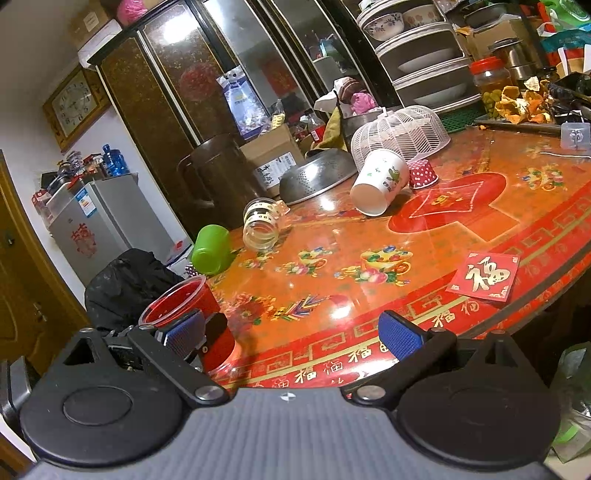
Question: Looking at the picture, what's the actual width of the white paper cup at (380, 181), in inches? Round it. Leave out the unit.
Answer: 2

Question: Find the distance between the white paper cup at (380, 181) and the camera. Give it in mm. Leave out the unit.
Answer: 318

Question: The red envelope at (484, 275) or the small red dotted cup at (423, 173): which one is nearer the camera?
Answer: red envelope

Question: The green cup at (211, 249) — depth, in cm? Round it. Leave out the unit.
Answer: 46

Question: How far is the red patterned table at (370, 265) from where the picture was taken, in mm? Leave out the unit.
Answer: 261

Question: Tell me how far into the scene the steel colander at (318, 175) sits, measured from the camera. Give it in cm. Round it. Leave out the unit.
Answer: 63

